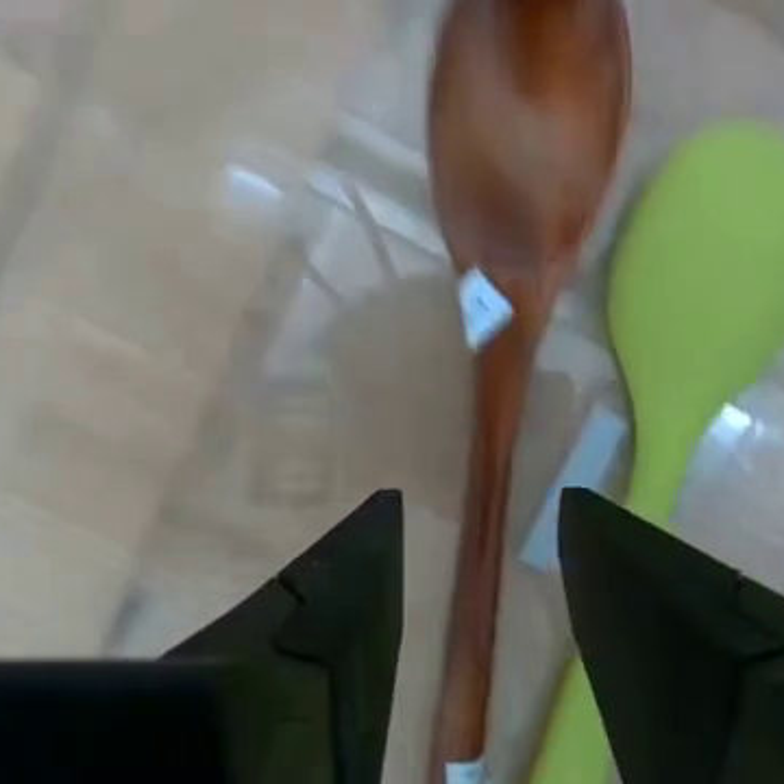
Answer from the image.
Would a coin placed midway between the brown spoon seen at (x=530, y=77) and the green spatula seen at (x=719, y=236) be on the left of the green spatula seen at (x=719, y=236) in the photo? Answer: yes
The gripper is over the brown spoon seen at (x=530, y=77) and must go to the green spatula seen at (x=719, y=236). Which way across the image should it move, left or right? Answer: right
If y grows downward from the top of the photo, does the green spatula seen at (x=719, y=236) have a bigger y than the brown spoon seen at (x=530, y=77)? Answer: yes
